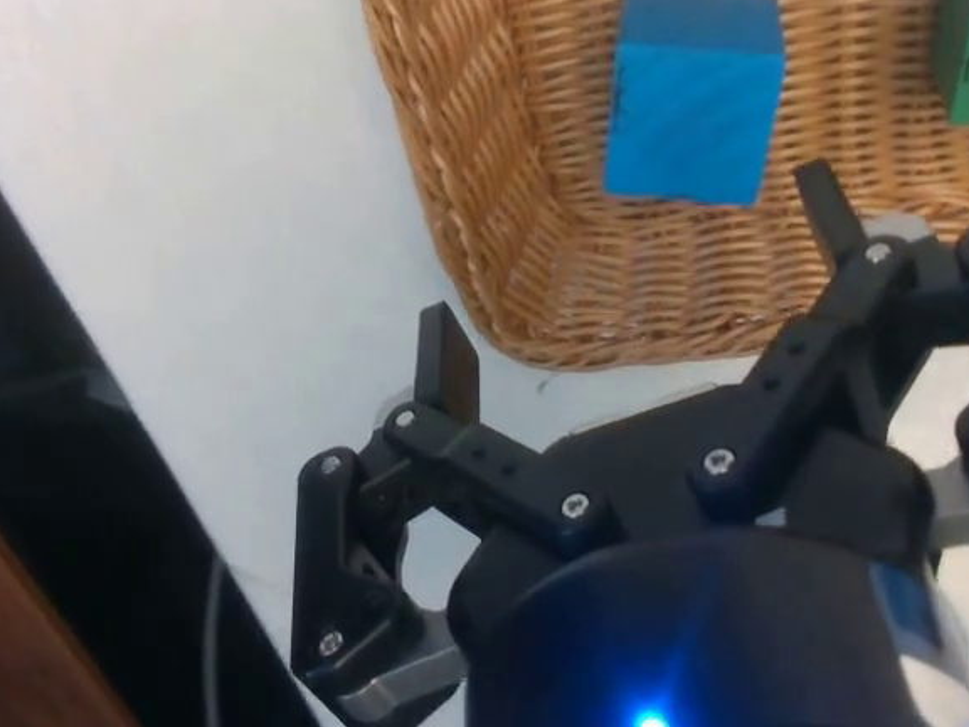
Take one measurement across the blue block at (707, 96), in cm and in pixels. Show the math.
Physical size ≈ 4.9 cm
Endpoints: (612, 89), (778, 102)
Size in pixels = √((778 − 612)² + (102 − 89)²) = 167 px
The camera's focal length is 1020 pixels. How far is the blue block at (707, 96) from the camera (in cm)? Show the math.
Depth = focal length × physical size / size in pixels = 1020 × 4.9 / 167 = 29.9 cm
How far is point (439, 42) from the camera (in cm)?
33.2
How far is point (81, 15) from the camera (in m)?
0.41
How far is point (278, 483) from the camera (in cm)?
55.5
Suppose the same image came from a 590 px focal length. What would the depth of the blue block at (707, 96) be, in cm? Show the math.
Depth = focal length × physical size / size in pixels = 590 × 4.9 / 167 = 17.3 cm
